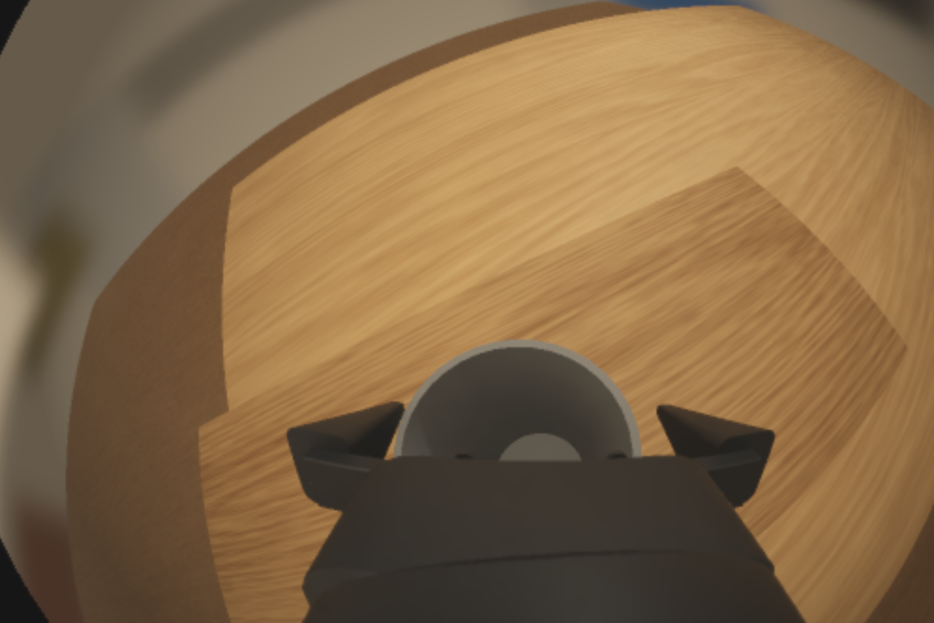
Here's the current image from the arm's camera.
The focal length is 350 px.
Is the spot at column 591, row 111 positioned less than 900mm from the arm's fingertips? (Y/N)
Y
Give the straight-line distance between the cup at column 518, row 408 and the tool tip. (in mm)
roughly 53mm
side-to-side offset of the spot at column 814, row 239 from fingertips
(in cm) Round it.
From here, 28cm to the right.
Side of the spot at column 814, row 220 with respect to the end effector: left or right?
Going by the photo, right.
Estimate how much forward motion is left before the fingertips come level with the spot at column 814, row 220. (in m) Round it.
About 0.16m along the axis.
